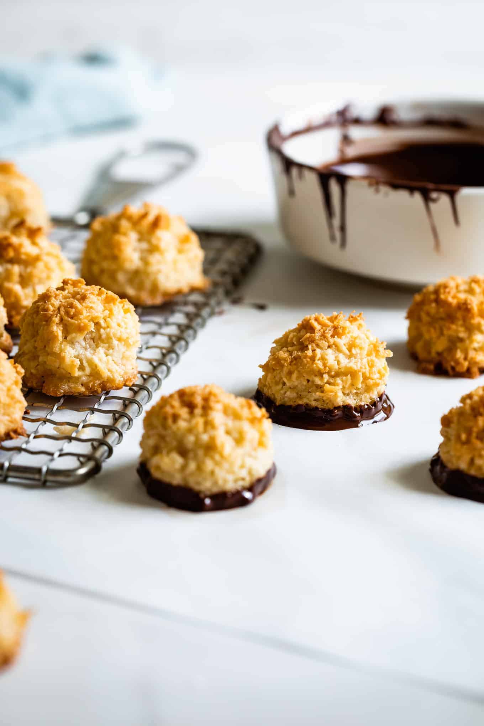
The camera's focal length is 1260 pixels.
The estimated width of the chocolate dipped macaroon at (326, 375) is 43 mm.
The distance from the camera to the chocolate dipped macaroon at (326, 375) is 407 mm.
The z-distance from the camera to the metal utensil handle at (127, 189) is 616 mm.
